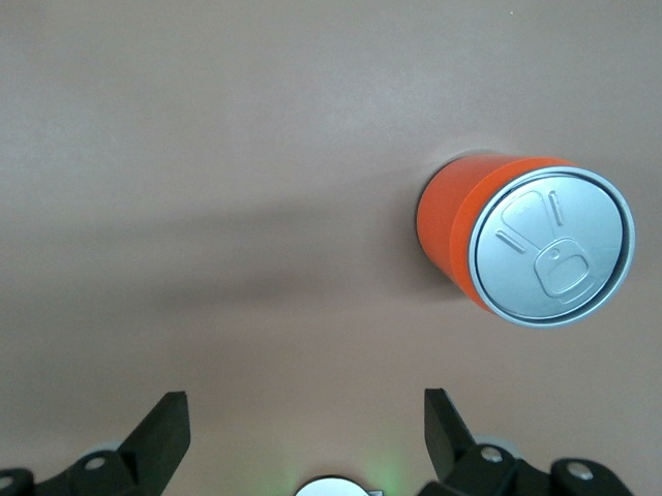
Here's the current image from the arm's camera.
How far is the grey pull-tab lid at (550, 247) from me, looking through this camera?
a. 716 mm b. 389 mm
b.
How far is the point at (534, 127) from me, looking through this camera?
a. 1090 mm b. 286 mm c. 559 mm d. 2127 mm
c.
How far is the point at (564, 197) from me, looking through this camera?
a. 648 mm b. 379 mm
b.
